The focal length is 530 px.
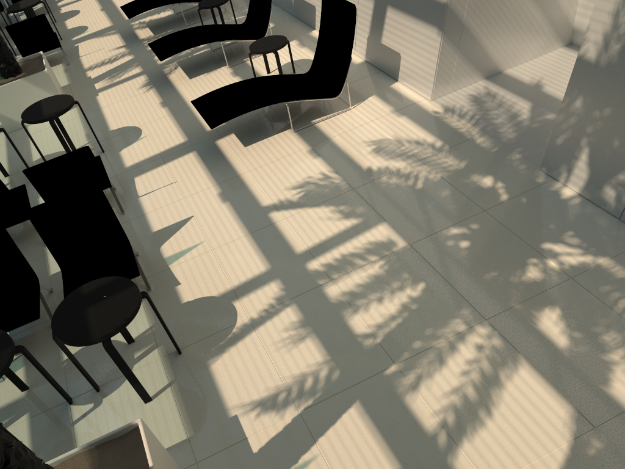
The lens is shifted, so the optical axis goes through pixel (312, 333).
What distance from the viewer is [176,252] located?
5.52 meters

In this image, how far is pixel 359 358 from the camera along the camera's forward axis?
4179 mm

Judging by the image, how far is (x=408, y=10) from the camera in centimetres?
652

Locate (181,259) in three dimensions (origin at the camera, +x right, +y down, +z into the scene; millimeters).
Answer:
(-1335, -757, 5424)

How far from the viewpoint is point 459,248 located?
4.79 metres

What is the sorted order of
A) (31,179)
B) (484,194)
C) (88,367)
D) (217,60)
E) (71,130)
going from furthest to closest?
(217,60)
(71,130)
(31,179)
(484,194)
(88,367)

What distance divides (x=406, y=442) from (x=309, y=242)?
238 centimetres

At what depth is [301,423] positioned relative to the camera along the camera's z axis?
12.7ft

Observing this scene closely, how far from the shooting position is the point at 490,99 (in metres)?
6.39

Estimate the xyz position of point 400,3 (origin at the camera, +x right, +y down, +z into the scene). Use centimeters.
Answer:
(109, -412, 664)

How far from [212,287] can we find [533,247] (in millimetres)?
2917

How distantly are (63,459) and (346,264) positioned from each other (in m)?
2.85

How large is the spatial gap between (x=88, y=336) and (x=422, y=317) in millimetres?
2544

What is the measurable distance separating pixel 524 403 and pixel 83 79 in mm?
9292

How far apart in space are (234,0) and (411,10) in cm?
576

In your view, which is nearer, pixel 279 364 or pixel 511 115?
pixel 279 364

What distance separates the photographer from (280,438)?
12.6 feet

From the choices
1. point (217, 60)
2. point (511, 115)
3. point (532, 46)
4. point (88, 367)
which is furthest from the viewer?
point (217, 60)

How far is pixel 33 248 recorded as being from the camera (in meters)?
6.05

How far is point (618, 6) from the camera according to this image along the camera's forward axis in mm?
4163

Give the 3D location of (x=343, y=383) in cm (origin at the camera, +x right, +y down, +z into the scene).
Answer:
(23, 38, 405)

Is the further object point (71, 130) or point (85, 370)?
point (71, 130)

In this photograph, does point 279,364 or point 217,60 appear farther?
point 217,60
